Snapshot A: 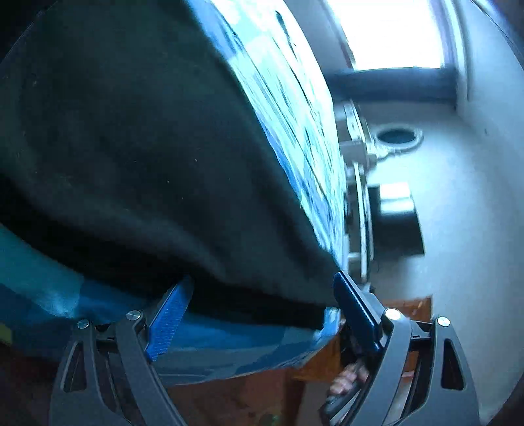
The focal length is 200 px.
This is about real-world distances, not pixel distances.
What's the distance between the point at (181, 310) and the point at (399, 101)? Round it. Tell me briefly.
Roughly 3.7 metres.
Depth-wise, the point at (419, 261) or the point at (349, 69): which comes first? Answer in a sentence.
The nearer one is the point at (419, 261).
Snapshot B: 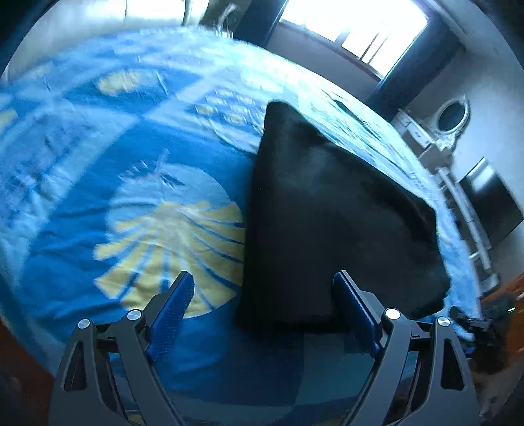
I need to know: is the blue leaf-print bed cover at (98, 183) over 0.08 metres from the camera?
yes
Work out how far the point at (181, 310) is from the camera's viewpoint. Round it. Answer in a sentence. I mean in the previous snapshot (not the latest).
It's 0.1 metres away.
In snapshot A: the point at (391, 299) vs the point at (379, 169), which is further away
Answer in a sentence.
The point at (379, 169) is the farther one.
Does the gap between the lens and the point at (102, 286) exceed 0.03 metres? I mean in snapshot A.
yes
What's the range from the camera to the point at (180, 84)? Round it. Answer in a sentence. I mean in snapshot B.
I'd estimate 0.3 metres.
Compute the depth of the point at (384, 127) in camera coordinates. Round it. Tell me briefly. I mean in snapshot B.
1.0 metres from the camera.
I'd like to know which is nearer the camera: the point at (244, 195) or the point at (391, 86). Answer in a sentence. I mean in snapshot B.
The point at (244, 195) is closer to the camera.
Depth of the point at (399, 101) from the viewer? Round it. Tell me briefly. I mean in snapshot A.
Close to 2.3 metres.
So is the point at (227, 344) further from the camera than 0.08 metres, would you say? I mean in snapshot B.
yes
